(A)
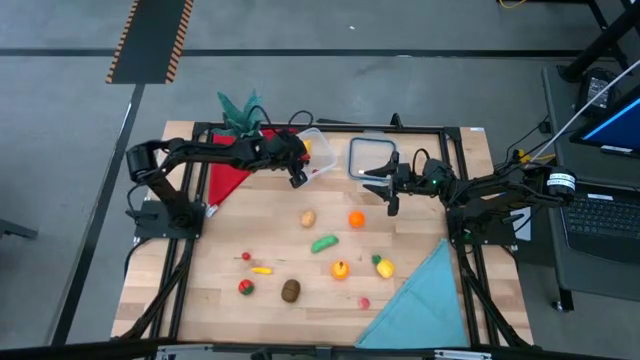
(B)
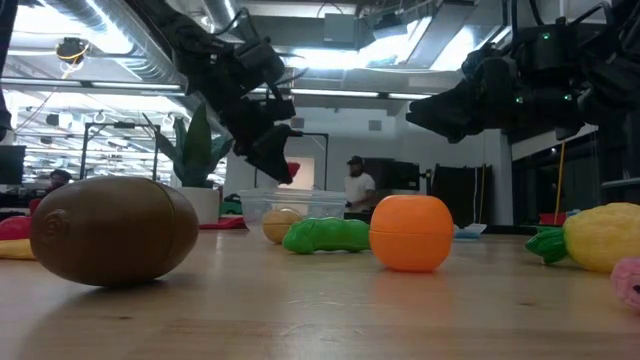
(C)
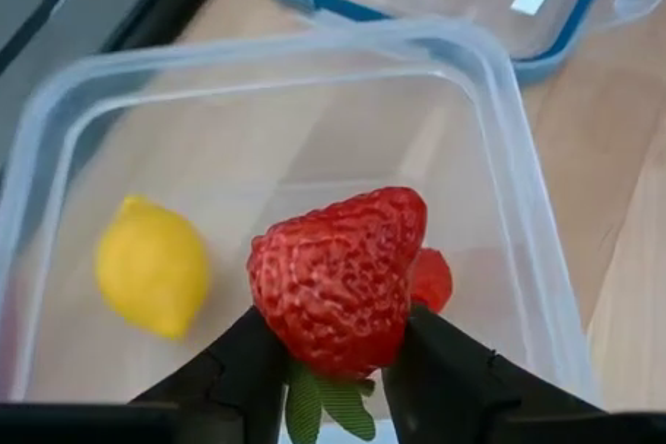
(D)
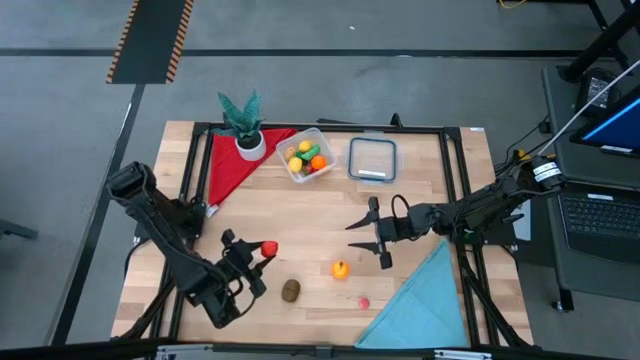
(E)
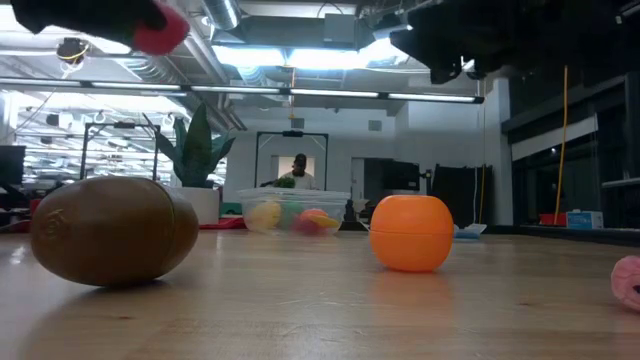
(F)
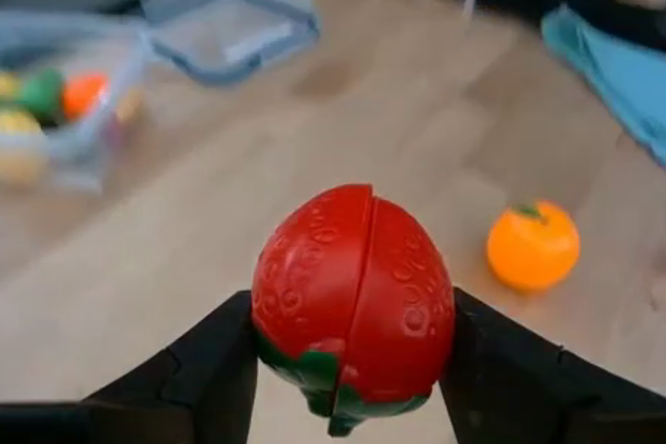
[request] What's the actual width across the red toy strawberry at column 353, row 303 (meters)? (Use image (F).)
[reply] 0.040 m or so.
